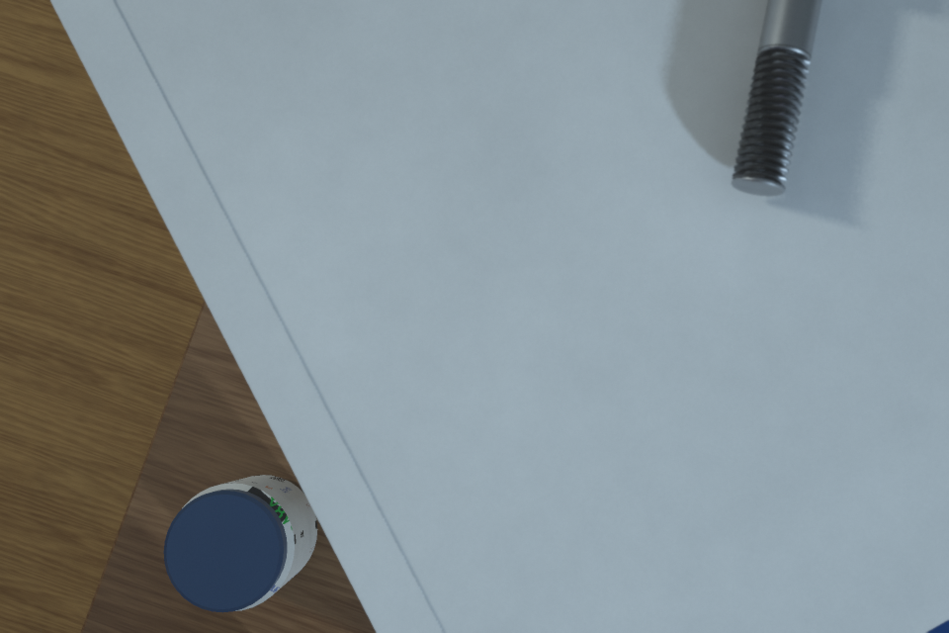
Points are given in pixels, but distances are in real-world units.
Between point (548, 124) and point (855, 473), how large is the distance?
0.343 ft

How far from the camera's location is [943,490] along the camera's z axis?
9.08 inches

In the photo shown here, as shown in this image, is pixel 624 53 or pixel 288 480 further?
pixel 288 480

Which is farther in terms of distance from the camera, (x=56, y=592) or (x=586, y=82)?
(x=56, y=592)

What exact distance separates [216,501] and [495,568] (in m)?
0.363

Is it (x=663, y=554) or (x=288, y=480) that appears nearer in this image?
(x=663, y=554)

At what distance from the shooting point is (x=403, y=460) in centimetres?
23.1

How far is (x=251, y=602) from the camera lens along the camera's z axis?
555 millimetres

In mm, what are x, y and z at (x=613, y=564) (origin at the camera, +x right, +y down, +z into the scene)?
(31, 55, 229)

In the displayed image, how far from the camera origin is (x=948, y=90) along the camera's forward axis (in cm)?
23.9

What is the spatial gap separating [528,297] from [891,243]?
8.4 centimetres

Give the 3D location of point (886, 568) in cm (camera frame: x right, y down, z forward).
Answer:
(9.1, 5.6, 22.9)

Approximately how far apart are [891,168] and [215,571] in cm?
43.0

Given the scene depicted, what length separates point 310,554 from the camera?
25.76 inches

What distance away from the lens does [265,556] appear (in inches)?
21.91

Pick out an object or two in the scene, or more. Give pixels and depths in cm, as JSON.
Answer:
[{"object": "bolt", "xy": [776, 96], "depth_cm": 22.5}]

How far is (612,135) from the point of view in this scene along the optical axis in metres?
0.238

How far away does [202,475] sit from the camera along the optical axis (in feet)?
2.201
